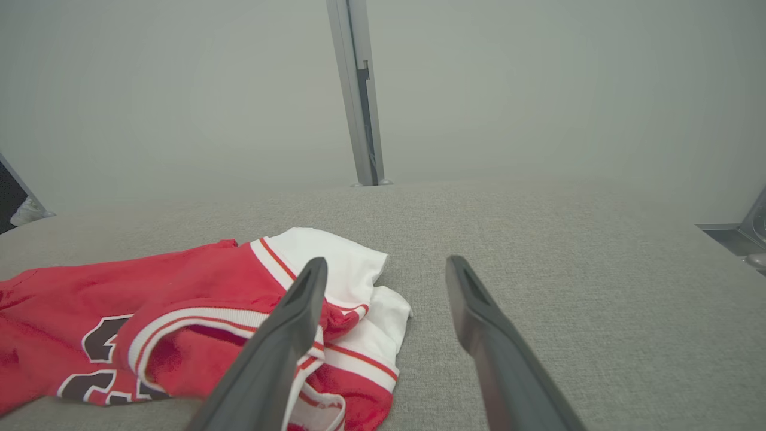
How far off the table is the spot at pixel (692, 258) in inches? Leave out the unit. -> 0.0
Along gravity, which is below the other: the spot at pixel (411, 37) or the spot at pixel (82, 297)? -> spot at pixel (82, 297)
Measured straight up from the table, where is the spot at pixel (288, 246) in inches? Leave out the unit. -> 1.4
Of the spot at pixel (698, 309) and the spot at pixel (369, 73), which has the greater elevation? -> spot at pixel (369, 73)
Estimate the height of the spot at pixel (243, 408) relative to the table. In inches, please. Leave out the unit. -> 4.7
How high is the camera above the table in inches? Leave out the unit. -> 7.0
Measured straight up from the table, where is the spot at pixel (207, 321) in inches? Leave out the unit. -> 2.3
